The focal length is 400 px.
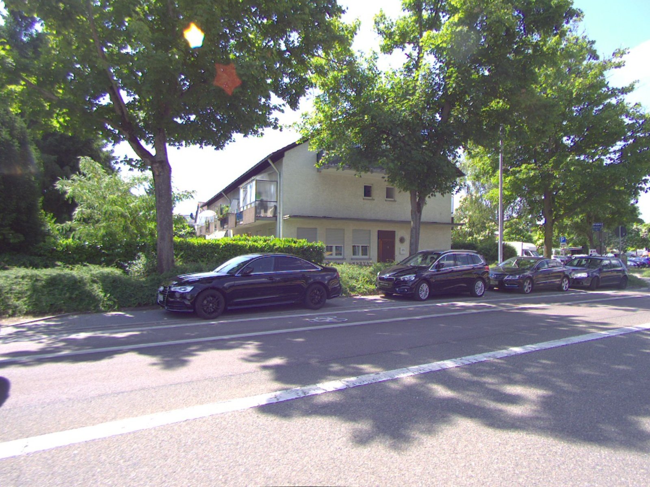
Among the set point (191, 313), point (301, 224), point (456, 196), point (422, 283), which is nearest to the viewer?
point (191, 313)

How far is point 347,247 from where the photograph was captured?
24.3m

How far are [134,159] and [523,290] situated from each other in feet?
49.0

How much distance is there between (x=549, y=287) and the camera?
17.7m

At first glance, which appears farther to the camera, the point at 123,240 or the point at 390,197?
the point at 390,197

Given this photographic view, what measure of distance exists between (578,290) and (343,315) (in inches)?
476

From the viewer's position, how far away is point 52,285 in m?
3.85

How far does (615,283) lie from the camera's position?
1999 cm

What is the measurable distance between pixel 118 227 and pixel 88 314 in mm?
7639

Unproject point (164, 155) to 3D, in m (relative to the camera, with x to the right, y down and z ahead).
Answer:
(-4.80, -2.53, 11.76)

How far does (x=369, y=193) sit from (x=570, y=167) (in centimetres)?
1056

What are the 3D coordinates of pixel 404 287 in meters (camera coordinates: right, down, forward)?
(2.49, 1.33, 12.77)

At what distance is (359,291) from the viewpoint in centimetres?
1406

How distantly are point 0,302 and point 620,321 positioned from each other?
10.4 m

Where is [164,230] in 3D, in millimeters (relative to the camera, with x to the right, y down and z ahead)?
(-4760, -370, 11665)

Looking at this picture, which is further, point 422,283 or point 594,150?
point 594,150

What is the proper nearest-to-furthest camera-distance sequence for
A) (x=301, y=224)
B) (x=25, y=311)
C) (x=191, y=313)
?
(x=25, y=311) < (x=191, y=313) < (x=301, y=224)

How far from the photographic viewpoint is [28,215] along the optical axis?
13.1 metres

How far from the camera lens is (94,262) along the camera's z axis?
1355cm

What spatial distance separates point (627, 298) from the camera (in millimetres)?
13260

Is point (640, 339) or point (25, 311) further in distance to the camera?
point (640, 339)

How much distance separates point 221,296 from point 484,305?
275 inches

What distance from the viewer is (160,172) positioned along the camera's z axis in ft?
38.0
